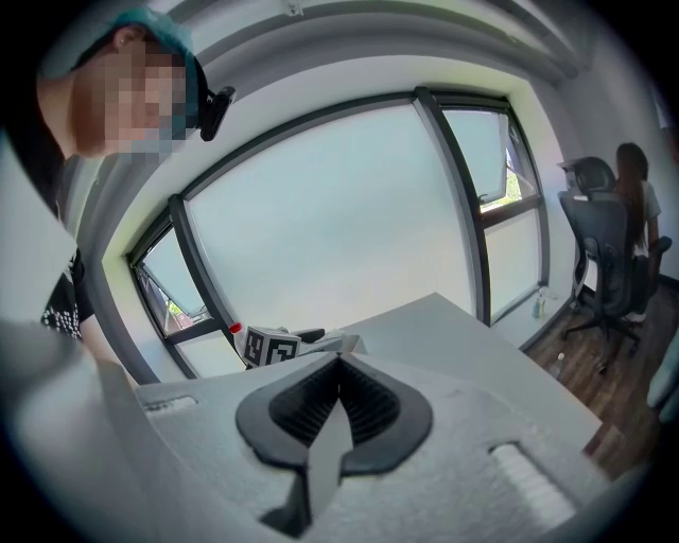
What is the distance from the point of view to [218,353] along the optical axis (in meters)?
1.018

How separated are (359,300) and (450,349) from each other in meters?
0.646

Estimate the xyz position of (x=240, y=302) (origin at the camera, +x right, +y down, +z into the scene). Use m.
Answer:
(-0.654, 0.192, 0.939)

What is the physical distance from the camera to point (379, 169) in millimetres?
769

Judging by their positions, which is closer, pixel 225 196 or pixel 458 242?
pixel 225 196

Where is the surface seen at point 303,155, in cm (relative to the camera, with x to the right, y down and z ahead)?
(-19.9, -64.2, 74.5)

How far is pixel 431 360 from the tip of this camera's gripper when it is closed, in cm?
33.0

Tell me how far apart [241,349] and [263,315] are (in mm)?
651

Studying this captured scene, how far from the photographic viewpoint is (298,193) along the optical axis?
31.29 inches

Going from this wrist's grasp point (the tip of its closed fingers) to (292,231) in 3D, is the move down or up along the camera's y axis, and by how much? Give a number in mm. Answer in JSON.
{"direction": "up", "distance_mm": 282}

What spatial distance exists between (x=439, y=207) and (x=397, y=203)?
0.889ft

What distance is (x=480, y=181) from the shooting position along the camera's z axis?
836 mm

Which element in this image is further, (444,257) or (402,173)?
(444,257)

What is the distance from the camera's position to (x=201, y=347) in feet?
3.311

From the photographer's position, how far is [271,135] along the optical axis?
654mm

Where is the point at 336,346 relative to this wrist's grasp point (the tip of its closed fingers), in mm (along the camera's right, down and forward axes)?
(-2, 109, 232)

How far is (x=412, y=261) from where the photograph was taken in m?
0.890

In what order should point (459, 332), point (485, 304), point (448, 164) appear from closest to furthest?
point (459, 332), point (448, 164), point (485, 304)

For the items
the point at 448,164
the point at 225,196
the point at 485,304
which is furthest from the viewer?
the point at 485,304

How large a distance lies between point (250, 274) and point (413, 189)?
106.6 centimetres

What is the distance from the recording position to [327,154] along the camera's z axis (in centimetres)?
74.7

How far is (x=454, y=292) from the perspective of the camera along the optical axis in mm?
944

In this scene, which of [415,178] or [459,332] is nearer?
[459,332]

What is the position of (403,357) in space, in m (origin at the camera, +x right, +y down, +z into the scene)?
(0.155, 0.209, 0.355)

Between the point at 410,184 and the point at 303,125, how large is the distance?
66.0 cm

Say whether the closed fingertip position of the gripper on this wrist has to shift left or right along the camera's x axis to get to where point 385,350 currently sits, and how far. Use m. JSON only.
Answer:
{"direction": "right", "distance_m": 0.129}

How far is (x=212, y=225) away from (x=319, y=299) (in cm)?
81.8
